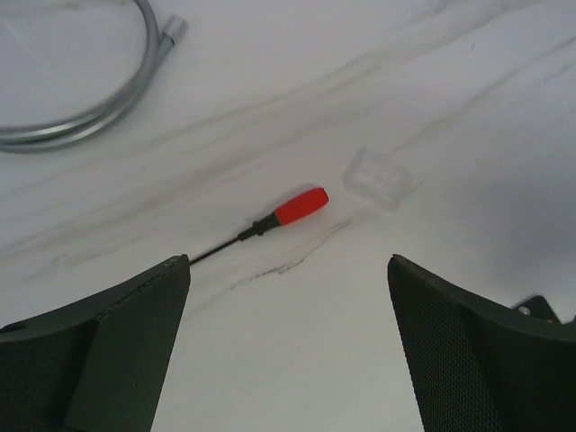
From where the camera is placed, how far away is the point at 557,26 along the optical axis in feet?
1.63

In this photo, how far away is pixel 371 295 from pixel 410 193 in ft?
0.41

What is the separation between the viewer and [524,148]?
1.375ft

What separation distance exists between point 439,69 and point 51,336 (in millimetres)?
503

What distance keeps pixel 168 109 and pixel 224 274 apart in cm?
20.6

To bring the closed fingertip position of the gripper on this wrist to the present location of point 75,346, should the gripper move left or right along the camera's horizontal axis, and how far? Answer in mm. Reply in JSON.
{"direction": "left", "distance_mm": 44}

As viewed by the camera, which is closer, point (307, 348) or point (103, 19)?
point (307, 348)

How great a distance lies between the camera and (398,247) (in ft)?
1.20

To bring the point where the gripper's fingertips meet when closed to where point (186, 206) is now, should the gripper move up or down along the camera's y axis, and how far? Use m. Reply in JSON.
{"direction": "up", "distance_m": 0.029}

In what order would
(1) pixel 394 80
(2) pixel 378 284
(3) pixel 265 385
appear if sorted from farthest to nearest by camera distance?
(1) pixel 394 80, (2) pixel 378 284, (3) pixel 265 385

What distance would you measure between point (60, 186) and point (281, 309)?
262mm

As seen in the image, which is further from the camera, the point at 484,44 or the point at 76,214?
the point at 484,44

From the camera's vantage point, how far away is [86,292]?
330 millimetres

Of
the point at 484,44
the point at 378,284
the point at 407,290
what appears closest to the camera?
the point at 407,290

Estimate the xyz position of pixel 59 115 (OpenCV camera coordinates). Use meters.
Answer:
(-0.256, -0.114, 0.391)

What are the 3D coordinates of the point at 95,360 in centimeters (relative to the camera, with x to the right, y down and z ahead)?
(-4.9, 3.7, 8.9)

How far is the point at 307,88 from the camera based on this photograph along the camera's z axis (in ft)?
1.41

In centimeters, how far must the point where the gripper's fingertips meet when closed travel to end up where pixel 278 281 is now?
20.0

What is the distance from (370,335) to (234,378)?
13.1 cm

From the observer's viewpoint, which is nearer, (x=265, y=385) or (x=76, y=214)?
(x=265, y=385)

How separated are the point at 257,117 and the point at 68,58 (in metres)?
0.24

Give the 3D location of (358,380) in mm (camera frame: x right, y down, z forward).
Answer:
(64, 148, 318)

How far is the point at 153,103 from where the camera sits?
40.7 centimetres

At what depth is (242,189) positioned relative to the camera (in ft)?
1.24

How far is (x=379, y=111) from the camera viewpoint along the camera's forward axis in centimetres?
42.4

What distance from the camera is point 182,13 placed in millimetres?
458

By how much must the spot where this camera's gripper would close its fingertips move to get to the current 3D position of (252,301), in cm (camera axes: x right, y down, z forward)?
(-2.8, 6.2, 18.7)
